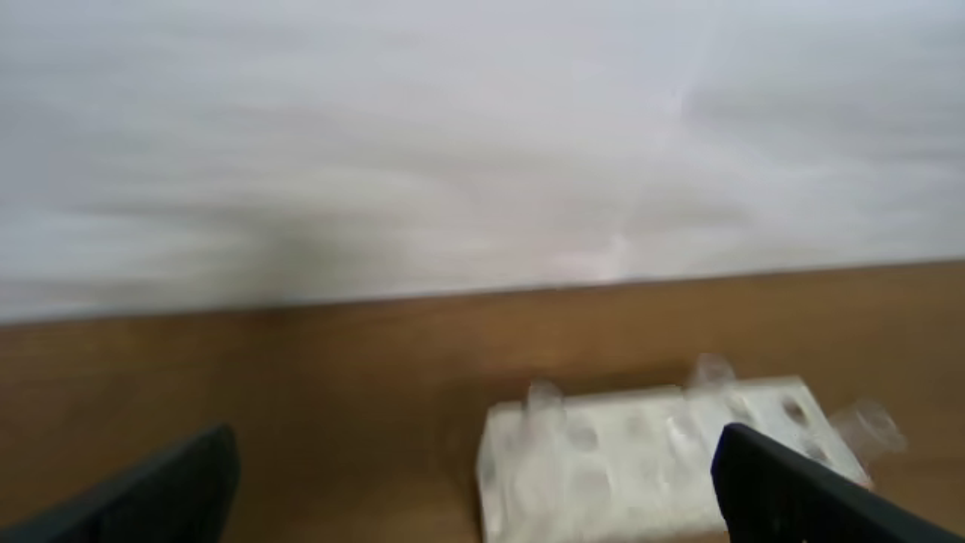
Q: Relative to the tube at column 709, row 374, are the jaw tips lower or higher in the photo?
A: lower
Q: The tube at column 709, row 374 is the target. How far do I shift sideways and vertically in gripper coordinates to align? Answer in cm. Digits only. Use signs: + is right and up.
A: (17.3, -15.9)
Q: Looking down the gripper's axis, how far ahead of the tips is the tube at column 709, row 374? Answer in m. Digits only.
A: 0.231
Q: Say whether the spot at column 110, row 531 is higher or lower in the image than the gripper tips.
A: lower
